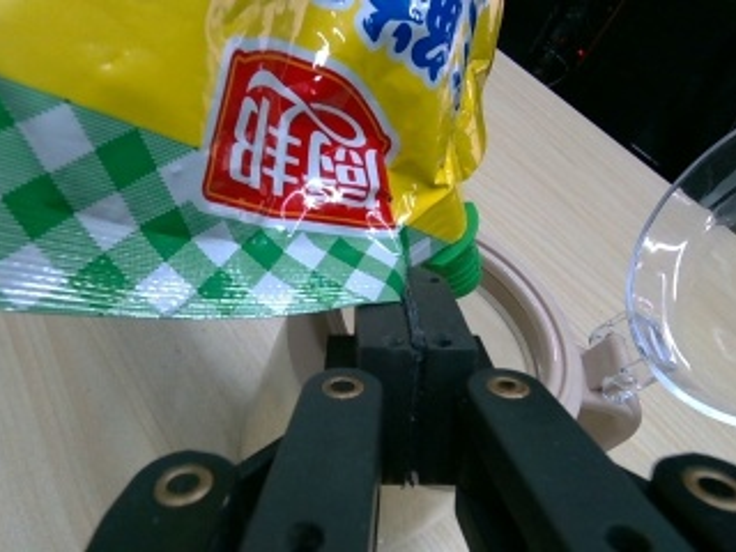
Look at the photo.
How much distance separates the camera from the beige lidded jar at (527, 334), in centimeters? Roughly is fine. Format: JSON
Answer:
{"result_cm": 15}
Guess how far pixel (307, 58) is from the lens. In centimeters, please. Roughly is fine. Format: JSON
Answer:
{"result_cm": 9}
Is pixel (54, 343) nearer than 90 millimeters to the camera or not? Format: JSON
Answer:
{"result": false}
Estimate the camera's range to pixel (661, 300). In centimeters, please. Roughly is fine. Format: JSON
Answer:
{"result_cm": 14}
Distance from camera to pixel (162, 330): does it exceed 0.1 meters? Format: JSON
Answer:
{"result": true}
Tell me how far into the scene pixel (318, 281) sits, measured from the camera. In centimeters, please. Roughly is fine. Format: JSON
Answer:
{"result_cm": 9}
